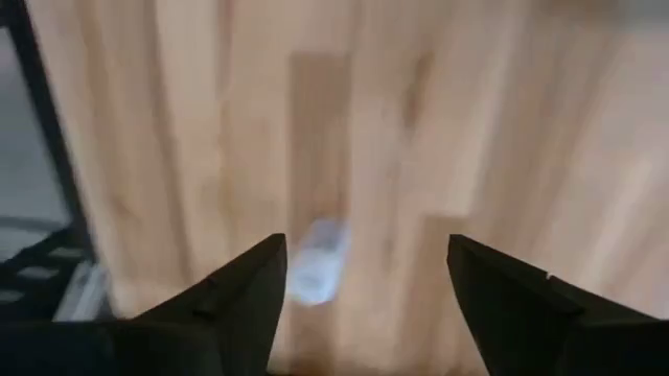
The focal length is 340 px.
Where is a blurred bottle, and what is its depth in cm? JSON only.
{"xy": [317, 260], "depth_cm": 24.2}
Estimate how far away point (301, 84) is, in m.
0.228
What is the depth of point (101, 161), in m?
0.278
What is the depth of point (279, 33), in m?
0.218
